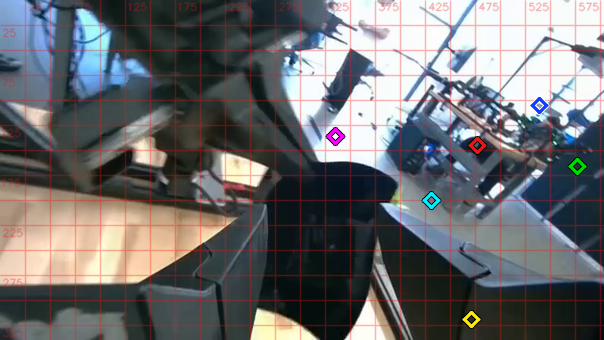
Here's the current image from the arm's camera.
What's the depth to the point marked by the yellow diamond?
The camera is 0.06 m from the point marked by the yellow diamond.
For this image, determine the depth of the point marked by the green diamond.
Looks like 4.05 m.
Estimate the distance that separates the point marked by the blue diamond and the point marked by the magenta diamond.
Estimated: 2.66 m.
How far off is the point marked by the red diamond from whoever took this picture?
Estimated at 3.22 m.
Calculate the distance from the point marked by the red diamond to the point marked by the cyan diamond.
Approximately 0.75 m.
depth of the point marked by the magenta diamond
The point marked by the magenta diamond sits about 3.44 m away.
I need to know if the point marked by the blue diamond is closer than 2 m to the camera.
no
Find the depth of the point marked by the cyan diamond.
Somewhere near 3.25 m.
